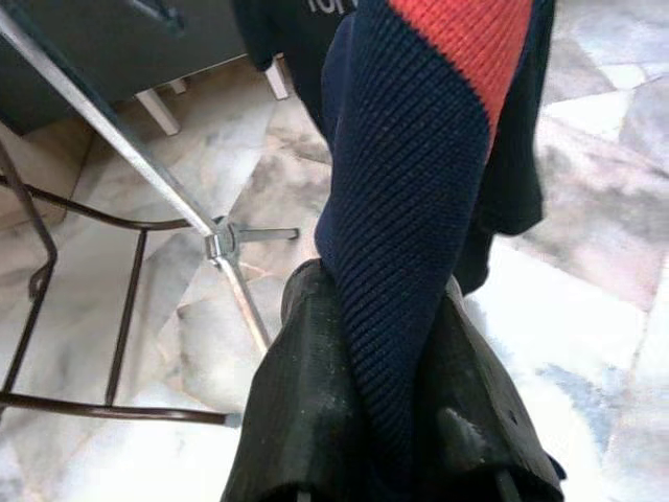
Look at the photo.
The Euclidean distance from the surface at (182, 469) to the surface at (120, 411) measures 15.3 centimetres.
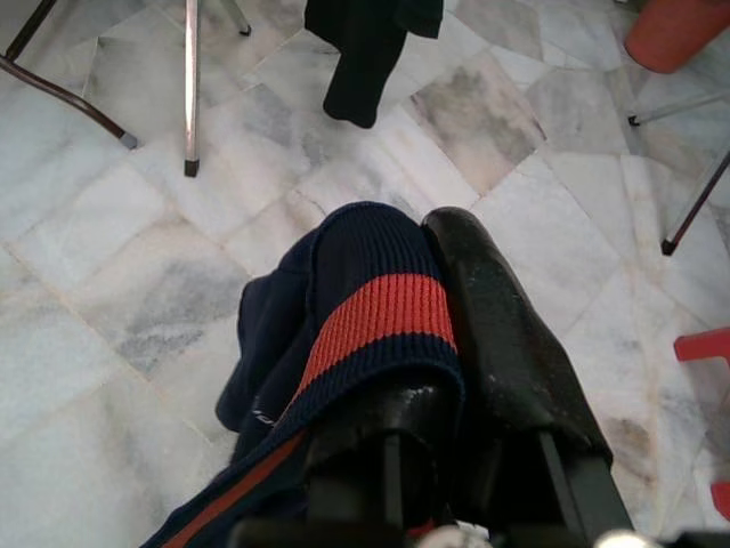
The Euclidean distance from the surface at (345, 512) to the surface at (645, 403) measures 100.2 centimetres.
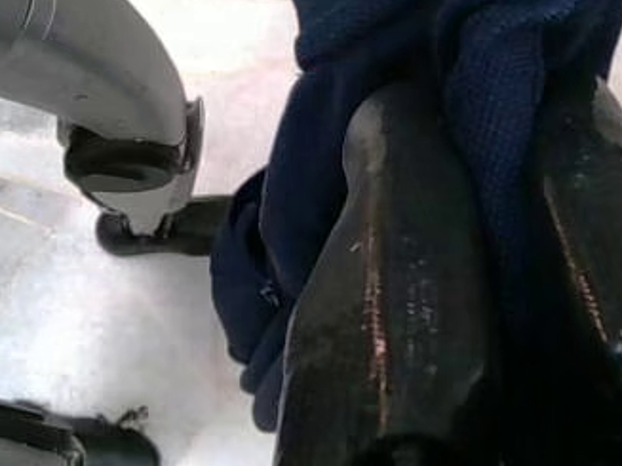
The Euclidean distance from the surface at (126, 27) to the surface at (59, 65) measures 5.3 centimetres.
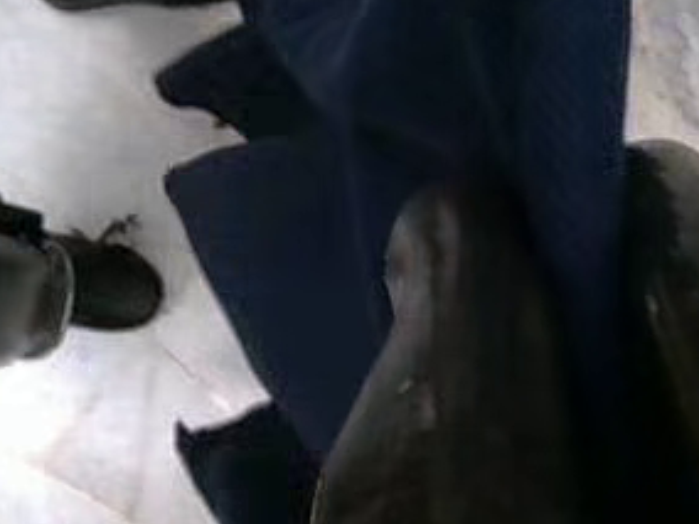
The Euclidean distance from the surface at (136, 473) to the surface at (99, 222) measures 20.8 centimetres.
